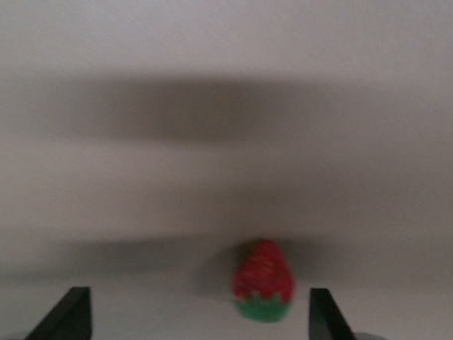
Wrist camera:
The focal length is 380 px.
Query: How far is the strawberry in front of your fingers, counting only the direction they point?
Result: 0.022 m
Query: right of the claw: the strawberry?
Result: yes
